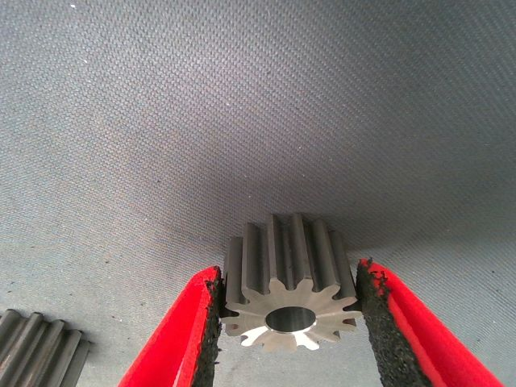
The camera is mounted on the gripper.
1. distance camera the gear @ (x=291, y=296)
Roughly 8.0 cm.
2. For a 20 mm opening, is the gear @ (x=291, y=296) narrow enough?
No.
